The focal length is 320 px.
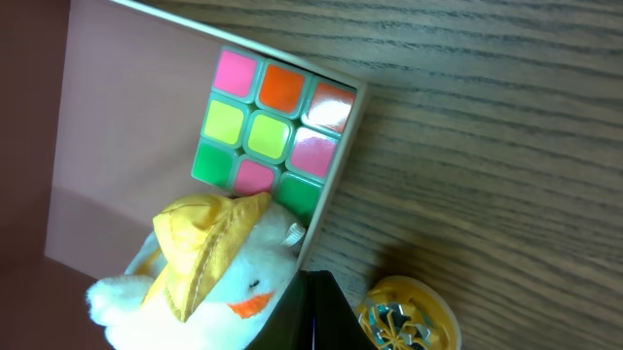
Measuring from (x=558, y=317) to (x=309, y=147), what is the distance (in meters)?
0.169

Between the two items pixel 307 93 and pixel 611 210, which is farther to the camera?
pixel 611 210

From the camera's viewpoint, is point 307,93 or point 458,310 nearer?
point 307,93

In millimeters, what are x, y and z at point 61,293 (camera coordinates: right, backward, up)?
(-172, -217, -83)

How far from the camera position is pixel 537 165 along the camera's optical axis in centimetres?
15.7

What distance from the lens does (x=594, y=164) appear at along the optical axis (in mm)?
152

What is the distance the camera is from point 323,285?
0.262 ft

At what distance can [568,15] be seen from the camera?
0.465ft

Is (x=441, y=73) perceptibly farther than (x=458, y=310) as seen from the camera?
No

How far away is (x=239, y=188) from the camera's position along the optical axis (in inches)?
5.16

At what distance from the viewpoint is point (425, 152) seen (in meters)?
0.167

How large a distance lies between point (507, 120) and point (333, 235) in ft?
0.361

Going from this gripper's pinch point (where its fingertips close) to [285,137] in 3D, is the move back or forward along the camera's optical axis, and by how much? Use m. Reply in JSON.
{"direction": "forward", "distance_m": 0.028}

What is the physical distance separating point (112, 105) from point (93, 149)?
0.034m

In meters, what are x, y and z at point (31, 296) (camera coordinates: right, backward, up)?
(-0.184, -0.208, -0.081)

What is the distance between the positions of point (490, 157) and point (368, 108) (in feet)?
0.220

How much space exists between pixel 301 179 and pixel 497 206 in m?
0.111

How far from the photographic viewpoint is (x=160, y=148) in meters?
0.199

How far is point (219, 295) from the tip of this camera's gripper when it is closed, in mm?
35

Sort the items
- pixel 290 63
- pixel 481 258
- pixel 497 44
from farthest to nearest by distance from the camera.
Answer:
pixel 481 258, pixel 497 44, pixel 290 63

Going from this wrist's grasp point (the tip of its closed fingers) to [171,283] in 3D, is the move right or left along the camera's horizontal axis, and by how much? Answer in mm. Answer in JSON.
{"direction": "left", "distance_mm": 46}

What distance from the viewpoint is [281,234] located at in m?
0.117

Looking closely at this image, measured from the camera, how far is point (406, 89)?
0.162 meters

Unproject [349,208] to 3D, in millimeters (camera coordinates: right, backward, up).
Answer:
(24, -182, -20)

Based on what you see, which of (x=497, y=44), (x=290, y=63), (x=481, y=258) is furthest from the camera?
(x=481, y=258)

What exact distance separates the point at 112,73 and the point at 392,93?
170mm

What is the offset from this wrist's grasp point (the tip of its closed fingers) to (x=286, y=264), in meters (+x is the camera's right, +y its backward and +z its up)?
(-0.008, -0.021, 0.001)
